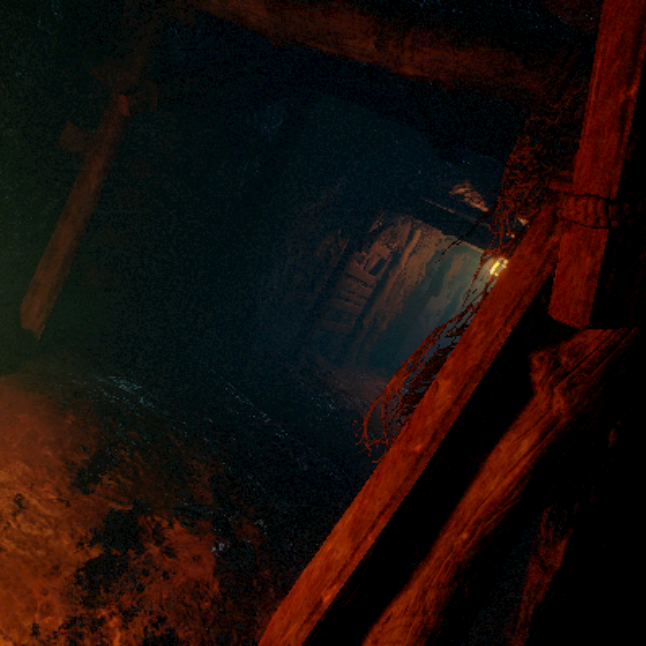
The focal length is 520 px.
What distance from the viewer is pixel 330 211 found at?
9.87 meters

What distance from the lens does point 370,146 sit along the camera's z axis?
8864 mm

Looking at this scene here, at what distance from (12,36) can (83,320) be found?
3382mm

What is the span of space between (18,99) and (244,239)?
3.34 m

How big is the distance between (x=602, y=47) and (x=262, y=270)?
7.47 meters

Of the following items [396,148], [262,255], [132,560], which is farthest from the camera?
[396,148]

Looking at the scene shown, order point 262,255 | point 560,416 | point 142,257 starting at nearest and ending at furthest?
point 560,416 < point 142,257 < point 262,255

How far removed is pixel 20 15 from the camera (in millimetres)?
3964

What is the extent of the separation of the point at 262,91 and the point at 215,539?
16.8ft

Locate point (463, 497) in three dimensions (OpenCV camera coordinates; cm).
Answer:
(44, 56, 170)

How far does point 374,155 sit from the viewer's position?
963 cm

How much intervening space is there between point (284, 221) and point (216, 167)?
2.02 metres

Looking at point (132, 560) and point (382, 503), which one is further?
point (132, 560)

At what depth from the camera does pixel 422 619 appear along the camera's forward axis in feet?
5.51

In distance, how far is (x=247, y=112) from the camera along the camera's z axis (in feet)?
21.6

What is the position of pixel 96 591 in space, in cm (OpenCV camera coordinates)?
(-142, 168, 306)

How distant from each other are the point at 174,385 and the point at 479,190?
6189mm

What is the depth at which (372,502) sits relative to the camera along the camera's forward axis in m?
1.76

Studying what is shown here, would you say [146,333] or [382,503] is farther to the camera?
[146,333]

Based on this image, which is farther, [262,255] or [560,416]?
[262,255]

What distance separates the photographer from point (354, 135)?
8724 millimetres

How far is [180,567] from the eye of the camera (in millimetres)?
3494

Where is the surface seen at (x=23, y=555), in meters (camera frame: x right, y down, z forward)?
(-1.86, 1.45, 3.01)
